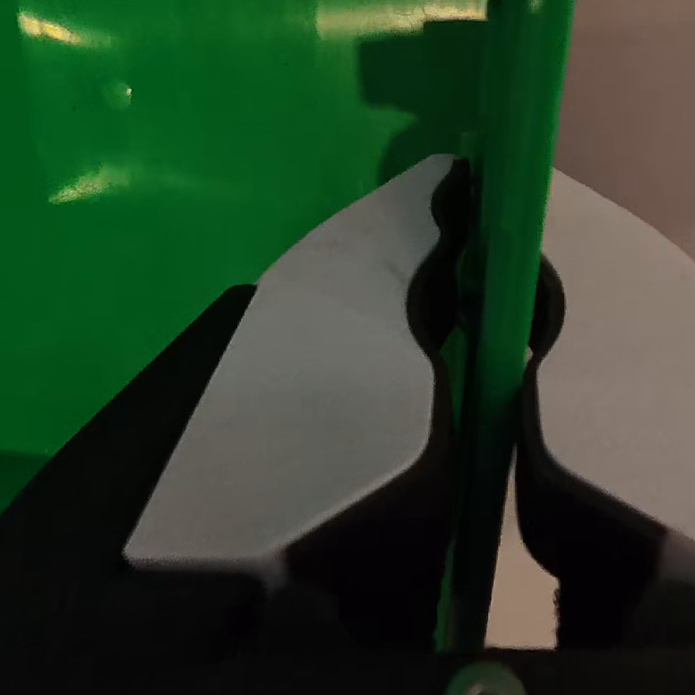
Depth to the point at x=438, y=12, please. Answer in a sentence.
From the viewpoint of this photo, the point at x=438, y=12 is 150 mm away.
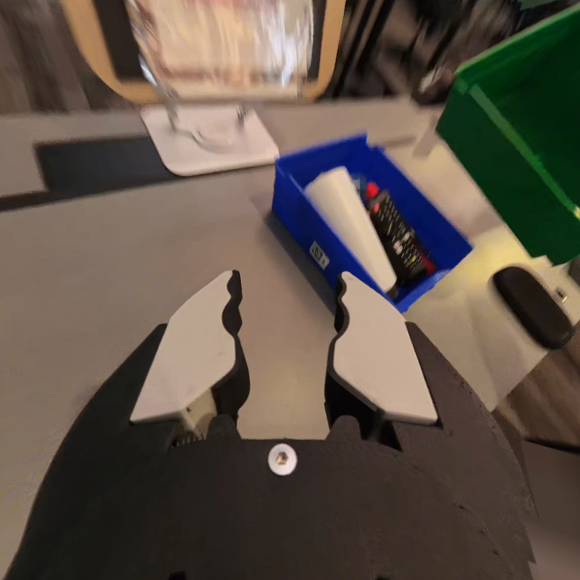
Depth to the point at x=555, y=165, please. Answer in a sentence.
From the viewpoint of this photo, the point at x=555, y=165 is 384 mm away.
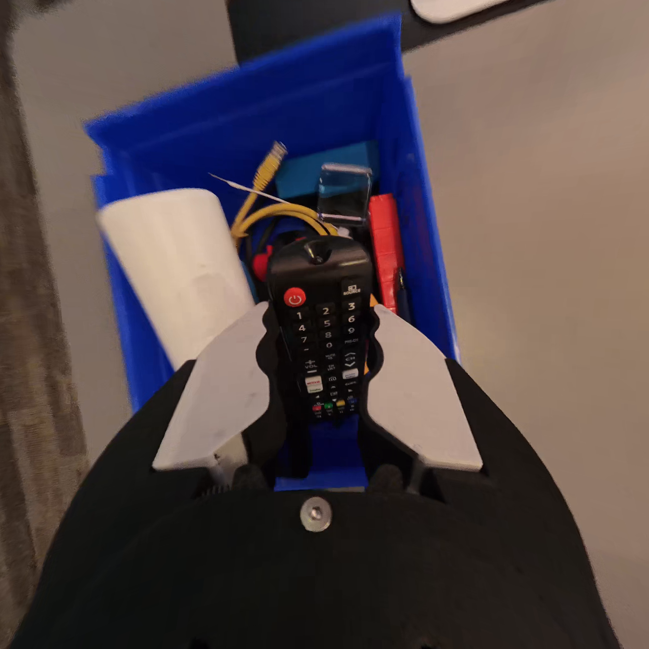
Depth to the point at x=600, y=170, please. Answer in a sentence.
From the viewpoint of this photo, the point at x=600, y=170 is 221 mm away.
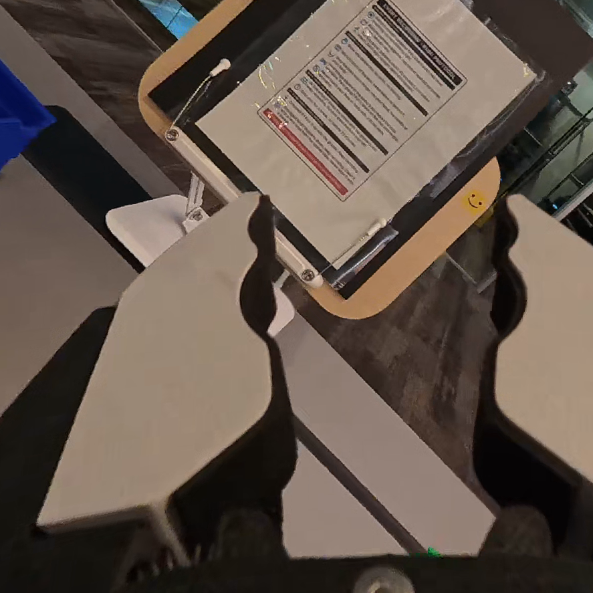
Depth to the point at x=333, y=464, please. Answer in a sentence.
From the viewpoint of this photo, the point at x=333, y=464 is 603 mm away.
